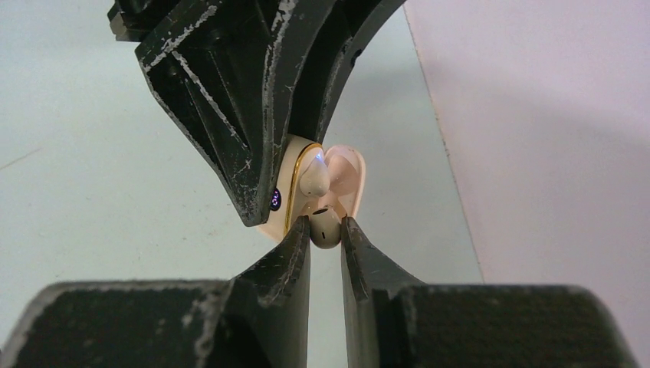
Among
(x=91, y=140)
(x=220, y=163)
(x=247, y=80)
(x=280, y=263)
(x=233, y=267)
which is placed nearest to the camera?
(x=280, y=263)

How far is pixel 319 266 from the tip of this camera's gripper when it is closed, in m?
0.326

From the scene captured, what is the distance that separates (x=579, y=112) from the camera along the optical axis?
53.6cm

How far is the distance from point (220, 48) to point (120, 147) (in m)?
0.264

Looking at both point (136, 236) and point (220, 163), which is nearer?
point (220, 163)

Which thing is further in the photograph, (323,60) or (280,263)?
(323,60)

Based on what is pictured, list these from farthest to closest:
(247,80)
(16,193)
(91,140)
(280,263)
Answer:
1. (91,140)
2. (16,193)
3. (247,80)
4. (280,263)

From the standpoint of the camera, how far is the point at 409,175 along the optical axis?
0.611 metres

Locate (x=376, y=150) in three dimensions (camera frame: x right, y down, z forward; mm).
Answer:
(83, -60, 563)

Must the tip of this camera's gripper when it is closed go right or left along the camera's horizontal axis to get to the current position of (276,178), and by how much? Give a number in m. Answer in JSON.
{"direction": "left", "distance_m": 0.021}

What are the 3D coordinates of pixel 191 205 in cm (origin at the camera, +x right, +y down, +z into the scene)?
(-15.1, 2.2, 36.4)

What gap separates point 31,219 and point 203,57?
271 mm

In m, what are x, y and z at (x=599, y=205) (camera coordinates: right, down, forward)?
(0.462, 0.033, 0.555)

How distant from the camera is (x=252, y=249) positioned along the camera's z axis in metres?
0.403

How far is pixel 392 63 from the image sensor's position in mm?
622

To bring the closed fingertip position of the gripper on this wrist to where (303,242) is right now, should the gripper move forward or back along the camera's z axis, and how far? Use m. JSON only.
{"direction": "back", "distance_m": 0.040}

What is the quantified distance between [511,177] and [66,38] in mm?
706

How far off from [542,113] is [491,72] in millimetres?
116

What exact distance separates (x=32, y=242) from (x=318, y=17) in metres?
0.323

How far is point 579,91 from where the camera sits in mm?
527

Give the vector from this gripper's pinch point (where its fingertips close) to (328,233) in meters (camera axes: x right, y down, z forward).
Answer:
(0.001, 0.004, -0.007)

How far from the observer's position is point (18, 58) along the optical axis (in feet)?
0.949

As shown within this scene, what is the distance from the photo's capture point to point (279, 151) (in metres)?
0.134

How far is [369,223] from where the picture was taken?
53.3 centimetres

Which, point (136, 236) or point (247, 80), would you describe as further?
point (136, 236)

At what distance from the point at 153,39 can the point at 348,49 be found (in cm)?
7.5

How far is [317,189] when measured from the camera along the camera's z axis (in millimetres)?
144
